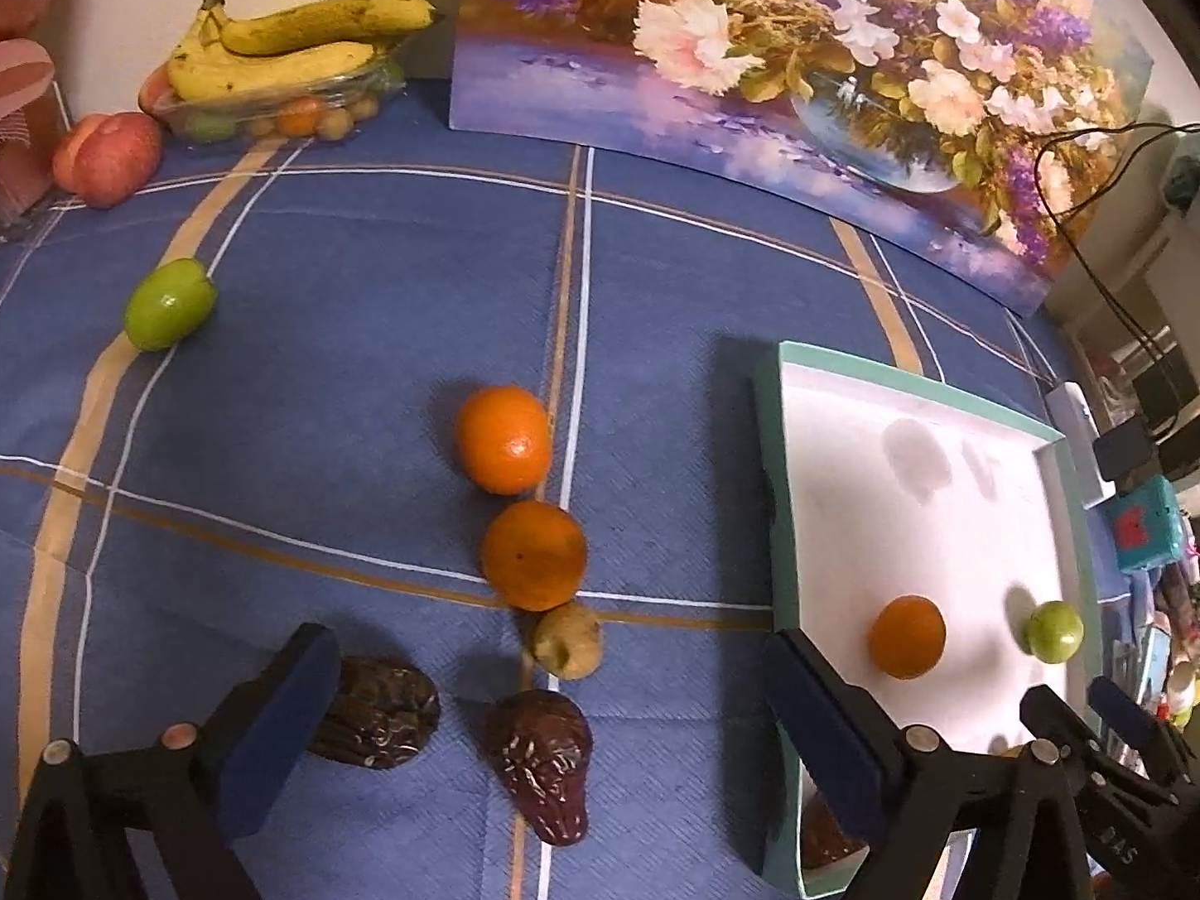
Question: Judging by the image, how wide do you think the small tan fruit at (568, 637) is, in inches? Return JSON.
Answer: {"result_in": 1.0}

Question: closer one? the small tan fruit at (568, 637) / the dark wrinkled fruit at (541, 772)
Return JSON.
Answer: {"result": "dark wrinkled fruit"}

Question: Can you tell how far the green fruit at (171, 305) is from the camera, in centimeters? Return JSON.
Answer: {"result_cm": 17.8}

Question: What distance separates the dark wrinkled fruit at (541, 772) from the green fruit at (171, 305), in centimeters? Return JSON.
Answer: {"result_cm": 24.4}

